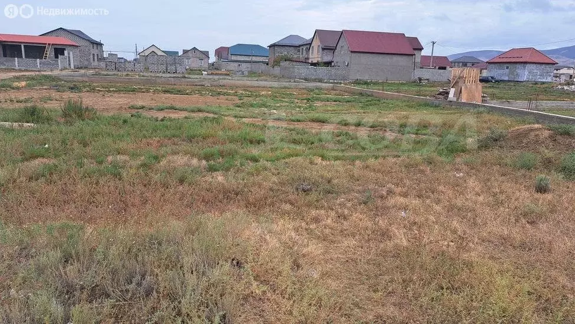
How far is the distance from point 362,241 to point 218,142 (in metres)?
4.87

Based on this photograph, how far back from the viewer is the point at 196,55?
226 feet

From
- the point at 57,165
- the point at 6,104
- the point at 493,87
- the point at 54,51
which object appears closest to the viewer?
the point at 57,165

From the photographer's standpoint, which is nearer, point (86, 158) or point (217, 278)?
point (217, 278)

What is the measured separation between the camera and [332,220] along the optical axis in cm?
448

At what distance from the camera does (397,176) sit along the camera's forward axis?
21.1 ft

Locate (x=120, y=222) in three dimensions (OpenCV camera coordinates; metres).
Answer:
(-1.84, 0.67, 3.99)

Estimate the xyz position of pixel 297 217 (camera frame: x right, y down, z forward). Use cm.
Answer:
(12, 70, 455)

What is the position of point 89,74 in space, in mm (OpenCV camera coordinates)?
(-17760, -7859, 32506)

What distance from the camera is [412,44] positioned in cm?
4969

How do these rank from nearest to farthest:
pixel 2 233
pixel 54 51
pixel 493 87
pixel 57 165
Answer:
pixel 2 233 < pixel 57 165 < pixel 493 87 < pixel 54 51

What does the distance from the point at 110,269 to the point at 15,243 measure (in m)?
1.04

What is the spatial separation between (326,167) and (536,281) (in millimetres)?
3915

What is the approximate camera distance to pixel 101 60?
5794 centimetres

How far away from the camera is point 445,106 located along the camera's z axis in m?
15.7

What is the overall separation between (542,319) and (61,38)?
188ft

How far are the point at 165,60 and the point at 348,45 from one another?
21851mm

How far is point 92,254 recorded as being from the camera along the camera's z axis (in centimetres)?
302

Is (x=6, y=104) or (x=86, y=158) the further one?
(x=6, y=104)

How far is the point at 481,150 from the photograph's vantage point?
8.47m

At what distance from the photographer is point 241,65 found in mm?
59992

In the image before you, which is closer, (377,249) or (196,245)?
(196,245)

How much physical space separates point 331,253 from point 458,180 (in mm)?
3590
